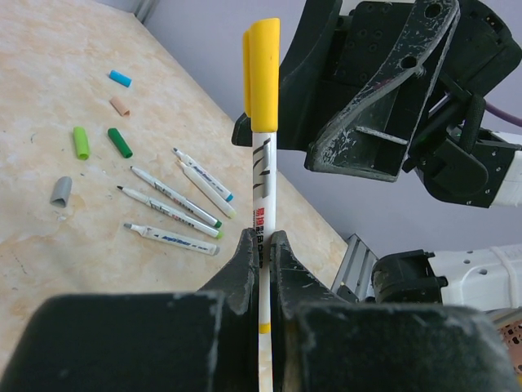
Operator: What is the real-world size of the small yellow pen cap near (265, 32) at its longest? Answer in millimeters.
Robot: 40 millimeters
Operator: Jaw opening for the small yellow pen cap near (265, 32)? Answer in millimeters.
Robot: 12 millimeters
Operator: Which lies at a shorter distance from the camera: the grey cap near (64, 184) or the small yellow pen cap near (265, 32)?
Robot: the small yellow pen cap
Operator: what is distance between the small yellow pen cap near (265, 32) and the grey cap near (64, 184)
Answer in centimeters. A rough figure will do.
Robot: 26 centimeters
